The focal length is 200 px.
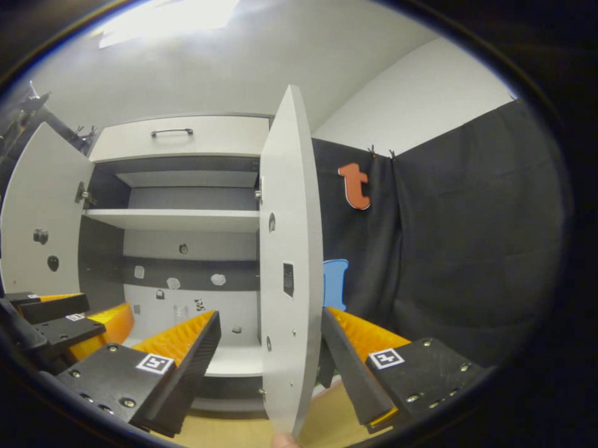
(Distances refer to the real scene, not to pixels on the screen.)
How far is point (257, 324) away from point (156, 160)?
0.667 meters

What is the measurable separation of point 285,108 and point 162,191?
579 mm

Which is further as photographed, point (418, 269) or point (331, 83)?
point (331, 83)

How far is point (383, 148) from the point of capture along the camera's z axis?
137.9 cm

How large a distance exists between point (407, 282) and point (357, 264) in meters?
0.352

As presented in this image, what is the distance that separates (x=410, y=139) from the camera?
113.2cm

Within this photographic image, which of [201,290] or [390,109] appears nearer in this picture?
[201,290]

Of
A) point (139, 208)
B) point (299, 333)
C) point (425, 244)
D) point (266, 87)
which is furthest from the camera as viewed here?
point (266, 87)

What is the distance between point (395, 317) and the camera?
920 millimetres

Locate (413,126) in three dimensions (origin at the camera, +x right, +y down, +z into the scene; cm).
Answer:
(85.0, -77.1, 109.5)

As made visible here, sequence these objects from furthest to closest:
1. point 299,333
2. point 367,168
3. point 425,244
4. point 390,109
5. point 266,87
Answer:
1. point 266,87
2. point 390,109
3. point 367,168
4. point 425,244
5. point 299,333

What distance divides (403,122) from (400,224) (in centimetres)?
89.4

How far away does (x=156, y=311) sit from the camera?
1.641 ft

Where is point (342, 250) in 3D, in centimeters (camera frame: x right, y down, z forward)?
(19.8, 13.3, 88.2)

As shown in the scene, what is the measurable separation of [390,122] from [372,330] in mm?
1718

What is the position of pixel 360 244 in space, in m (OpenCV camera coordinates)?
(0.303, 0.108, 0.935)

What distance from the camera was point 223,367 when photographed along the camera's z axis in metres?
0.362

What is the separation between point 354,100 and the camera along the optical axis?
1731 millimetres

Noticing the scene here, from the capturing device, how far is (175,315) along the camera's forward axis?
0.521 m

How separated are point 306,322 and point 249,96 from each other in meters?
2.213

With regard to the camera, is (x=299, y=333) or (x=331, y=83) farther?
(x=331, y=83)

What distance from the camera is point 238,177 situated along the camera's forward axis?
1.837 ft

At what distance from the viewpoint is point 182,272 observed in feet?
1.856
